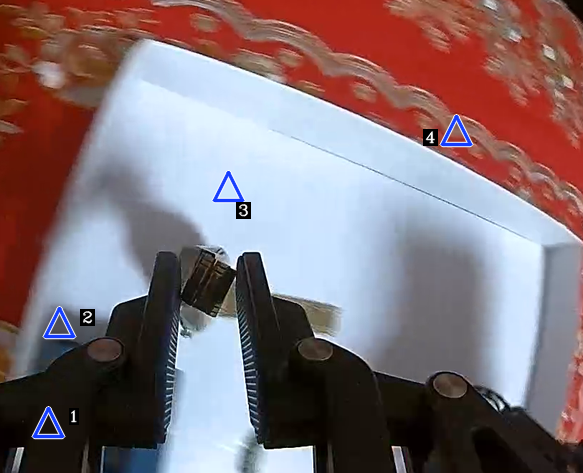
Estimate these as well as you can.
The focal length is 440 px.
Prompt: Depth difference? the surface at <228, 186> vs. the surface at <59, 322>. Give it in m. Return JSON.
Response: {"estimate_m": 0.040}

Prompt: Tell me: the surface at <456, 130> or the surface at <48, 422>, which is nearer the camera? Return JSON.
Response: {"estimate": "surface at <48, 422>"}

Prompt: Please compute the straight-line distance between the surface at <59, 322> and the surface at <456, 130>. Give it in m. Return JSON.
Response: {"estimate_m": 0.265}

